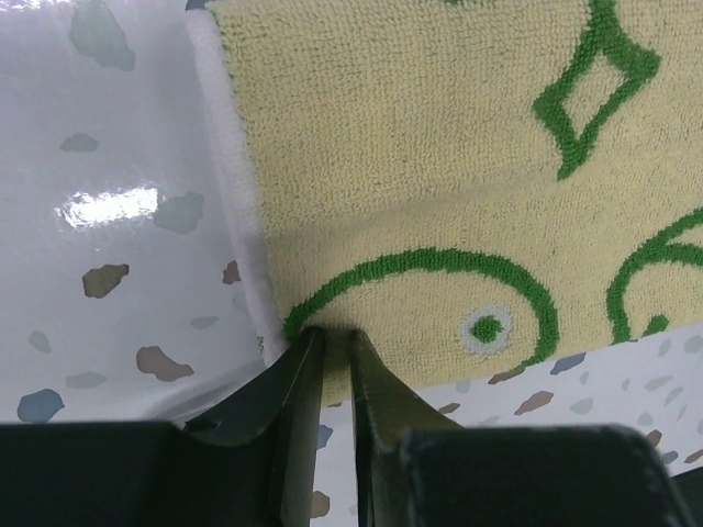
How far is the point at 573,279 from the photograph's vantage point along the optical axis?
153mm

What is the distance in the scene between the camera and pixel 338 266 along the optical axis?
13.2cm

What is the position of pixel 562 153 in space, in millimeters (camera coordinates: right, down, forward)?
(60, -33, 124)

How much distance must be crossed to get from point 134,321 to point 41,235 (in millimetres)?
36

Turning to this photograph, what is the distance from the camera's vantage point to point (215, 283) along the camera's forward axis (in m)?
0.136

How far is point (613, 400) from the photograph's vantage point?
0.225 meters

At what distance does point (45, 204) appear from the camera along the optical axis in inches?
4.45

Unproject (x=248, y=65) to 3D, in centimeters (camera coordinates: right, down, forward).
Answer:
(-2.6, -4.8, 10.2)

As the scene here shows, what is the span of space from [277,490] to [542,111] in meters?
0.111

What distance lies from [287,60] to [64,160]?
6.3cm

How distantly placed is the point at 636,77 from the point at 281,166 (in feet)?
0.332

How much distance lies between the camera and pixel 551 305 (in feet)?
0.511

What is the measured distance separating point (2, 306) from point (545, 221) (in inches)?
6.53

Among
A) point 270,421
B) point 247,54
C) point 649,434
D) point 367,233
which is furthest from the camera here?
point 649,434

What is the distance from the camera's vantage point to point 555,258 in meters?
0.147

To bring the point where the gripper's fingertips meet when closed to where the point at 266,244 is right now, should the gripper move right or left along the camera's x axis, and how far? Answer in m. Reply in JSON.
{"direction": "left", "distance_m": 0.019}

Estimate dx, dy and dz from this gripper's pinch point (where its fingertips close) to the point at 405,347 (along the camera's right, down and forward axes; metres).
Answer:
(0.025, 0.004, 0.006)

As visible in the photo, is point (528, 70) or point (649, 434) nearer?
point (528, 70)

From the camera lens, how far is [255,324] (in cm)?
14.6

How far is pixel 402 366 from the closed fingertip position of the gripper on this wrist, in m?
0.029

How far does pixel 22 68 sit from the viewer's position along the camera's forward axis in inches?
3.89

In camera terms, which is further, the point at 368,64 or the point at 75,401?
the point at 75,401

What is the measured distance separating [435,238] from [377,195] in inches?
0.99

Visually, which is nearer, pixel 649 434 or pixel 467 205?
pixel 467 205

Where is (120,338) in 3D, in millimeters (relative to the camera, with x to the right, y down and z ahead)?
(-76, 23, 136)

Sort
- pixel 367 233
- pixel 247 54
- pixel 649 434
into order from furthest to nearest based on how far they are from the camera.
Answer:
pixel 649 434 > pixel 367 233 > pixel 247 54

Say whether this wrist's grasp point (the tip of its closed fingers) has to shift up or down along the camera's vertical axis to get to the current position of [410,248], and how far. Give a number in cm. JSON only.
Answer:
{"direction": "up", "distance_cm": 3.0}
